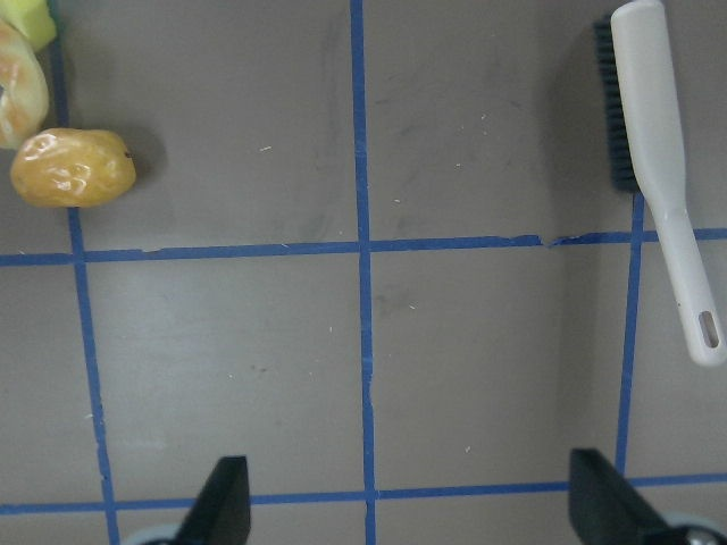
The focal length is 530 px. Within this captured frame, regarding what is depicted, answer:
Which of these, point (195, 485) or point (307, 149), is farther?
point (195, 485)

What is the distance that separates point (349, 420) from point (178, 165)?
0.887 ft

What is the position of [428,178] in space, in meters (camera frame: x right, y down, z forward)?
(0.050, -0.076, 0.445)

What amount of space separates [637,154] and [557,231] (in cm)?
8.8

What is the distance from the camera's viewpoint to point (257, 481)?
19.40 inches

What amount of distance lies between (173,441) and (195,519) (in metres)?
0.412

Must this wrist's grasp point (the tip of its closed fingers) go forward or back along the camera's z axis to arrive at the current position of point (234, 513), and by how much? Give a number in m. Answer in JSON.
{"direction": "back", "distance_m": 0.031}

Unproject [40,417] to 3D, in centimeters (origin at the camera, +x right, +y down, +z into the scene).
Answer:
(-30.0, 13.5, 47.5)

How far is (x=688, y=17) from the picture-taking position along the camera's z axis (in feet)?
1.397

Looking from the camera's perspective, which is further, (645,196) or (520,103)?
(520,103)

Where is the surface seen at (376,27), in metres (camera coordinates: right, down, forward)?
(0.005, -0.194, 0.422)

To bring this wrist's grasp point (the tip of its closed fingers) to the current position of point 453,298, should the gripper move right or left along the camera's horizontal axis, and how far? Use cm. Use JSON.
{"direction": "right", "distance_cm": 6.3}

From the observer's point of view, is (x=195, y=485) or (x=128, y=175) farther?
(x=195, y=485)

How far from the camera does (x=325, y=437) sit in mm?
486

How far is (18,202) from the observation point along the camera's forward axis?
443 millimetres

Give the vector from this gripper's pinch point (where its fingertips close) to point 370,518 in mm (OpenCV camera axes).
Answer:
(-10, 179, 344)

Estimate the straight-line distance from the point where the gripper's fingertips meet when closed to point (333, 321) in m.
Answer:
0.310

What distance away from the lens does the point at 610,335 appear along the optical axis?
0.475m

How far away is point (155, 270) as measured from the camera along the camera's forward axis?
0.454 m

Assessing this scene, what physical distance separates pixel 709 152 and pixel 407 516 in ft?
1.396

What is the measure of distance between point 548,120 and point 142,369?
1.356 ft

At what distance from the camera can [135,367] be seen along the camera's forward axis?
0.469 meters

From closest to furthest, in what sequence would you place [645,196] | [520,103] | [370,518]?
1. [645,196]
2. [520,103]
3. [370,518]

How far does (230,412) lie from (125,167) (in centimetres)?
23.1

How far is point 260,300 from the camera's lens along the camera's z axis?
0.461m

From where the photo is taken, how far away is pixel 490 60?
429 mm

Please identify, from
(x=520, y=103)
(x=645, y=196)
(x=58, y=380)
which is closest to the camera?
(x=645, y=196)
